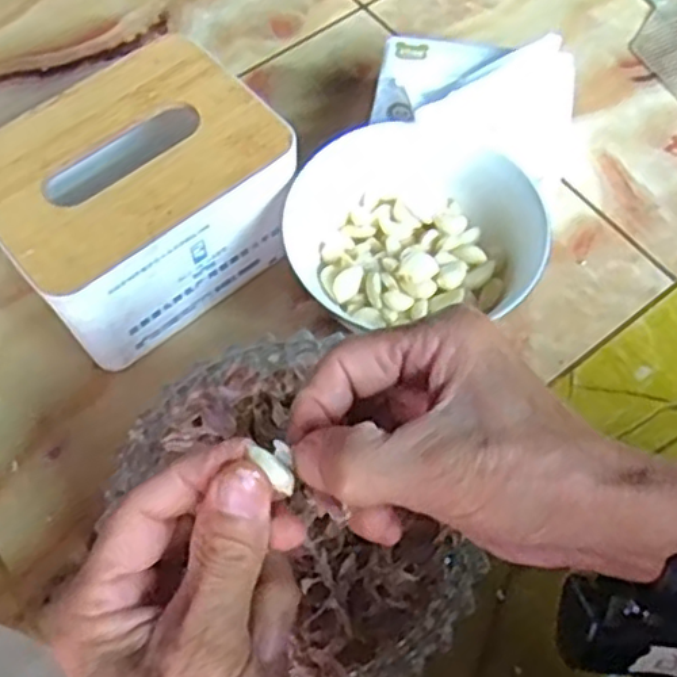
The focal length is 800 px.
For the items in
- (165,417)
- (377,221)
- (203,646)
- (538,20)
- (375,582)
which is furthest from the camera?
(538,20)

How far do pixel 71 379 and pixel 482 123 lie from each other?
0.929 ft

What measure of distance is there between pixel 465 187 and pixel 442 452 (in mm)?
254

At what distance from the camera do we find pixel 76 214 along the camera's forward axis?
0.408 m

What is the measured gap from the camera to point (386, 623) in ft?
1.216

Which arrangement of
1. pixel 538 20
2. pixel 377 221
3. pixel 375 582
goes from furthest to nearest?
pixel 538 20 > pixel 377 221 > pixel 375 582

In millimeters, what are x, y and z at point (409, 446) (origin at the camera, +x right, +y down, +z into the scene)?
(23, 34, 259)

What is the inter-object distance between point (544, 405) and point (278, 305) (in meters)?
0.239

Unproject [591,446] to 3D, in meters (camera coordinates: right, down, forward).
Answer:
(0.086, 0.037, 0.275)

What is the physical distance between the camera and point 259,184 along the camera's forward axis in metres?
0.441

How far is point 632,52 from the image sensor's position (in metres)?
0.582

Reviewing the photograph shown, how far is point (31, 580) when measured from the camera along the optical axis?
42.2 cm

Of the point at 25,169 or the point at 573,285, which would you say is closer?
the point at 25,169

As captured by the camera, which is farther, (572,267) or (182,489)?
(572,267)

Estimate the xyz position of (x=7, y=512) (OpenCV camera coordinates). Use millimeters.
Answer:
(-177, 93, 436)

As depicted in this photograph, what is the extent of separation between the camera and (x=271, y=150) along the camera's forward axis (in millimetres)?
428

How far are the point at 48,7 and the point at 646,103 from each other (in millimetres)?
454

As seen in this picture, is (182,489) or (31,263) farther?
(31,263)

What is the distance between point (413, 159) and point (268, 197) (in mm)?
88

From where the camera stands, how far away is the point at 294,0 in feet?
2.016

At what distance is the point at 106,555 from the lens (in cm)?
27.3

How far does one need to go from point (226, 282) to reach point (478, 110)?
0.180 m

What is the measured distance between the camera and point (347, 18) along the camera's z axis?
0.605 metres
